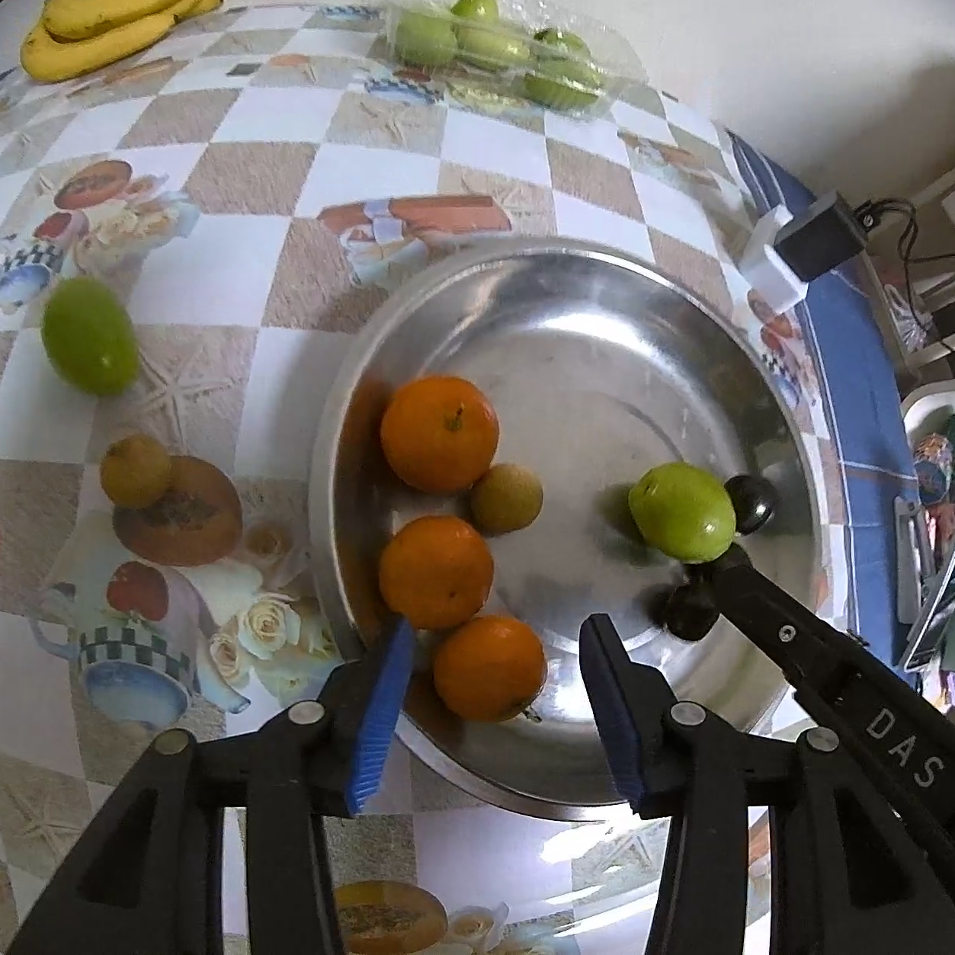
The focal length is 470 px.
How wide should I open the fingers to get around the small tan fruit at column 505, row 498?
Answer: Approx. 26 mm.
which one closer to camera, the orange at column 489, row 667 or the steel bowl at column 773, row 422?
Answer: The orange.
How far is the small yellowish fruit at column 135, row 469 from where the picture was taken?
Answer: Approx. 120 mm.
